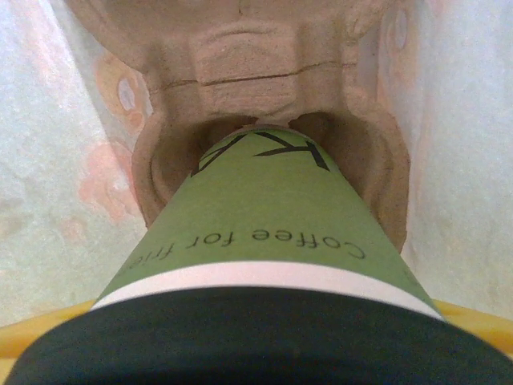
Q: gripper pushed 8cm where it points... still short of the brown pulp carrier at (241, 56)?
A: no
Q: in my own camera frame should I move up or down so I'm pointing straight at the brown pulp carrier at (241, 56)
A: up
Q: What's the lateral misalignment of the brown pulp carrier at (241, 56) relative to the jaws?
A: left by 0.5cm
